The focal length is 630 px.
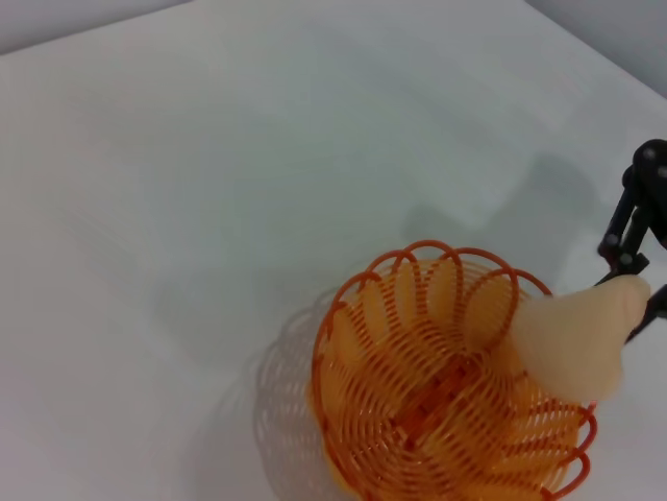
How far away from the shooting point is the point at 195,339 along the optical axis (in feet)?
1.03

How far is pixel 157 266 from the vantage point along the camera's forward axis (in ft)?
1.09

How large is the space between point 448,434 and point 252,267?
138mm

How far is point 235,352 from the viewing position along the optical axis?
0.32 meters

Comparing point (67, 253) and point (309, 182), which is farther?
point (309, 182)

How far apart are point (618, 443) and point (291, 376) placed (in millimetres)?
208

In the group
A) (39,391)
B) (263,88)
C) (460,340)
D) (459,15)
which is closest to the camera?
(39,391)

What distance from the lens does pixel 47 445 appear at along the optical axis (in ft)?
0.84

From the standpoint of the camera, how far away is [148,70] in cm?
43.3

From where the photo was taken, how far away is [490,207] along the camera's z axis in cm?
48.8

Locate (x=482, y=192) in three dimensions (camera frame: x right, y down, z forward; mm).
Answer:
(121, -47, 496)

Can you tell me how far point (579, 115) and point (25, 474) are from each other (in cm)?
59.3

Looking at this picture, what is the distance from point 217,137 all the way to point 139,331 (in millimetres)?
160

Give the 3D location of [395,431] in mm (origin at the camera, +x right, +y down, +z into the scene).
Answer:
(35, 89, 319)

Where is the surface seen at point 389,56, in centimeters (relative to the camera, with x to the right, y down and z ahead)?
(5.6, -17.7, 57.4)

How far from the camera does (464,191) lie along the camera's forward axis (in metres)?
0.49

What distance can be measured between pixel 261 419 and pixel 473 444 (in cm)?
11.3

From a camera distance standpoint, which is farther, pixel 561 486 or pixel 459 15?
pixel 459 15

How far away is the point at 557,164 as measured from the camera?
1.868 ft

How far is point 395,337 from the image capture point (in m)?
0.35

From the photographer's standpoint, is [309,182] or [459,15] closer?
[309,182]

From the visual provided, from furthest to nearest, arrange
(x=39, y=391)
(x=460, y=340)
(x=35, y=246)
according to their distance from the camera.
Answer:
(x=460, y=340) > (x=35, y=246) > (x=39, y=391)

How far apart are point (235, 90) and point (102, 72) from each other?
9.0 centimetres
